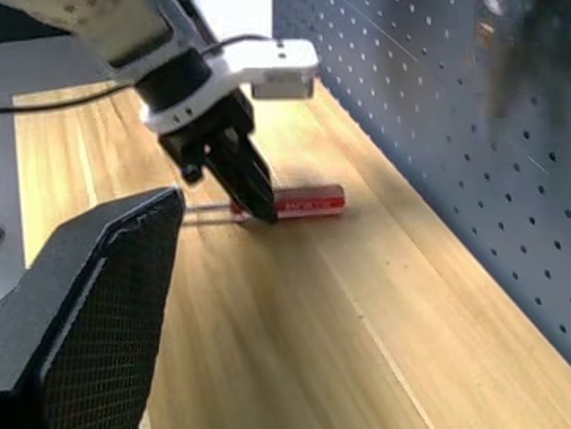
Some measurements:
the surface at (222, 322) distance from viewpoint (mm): 406
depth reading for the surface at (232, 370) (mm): 379
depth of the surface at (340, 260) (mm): 444
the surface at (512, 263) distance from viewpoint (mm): 421
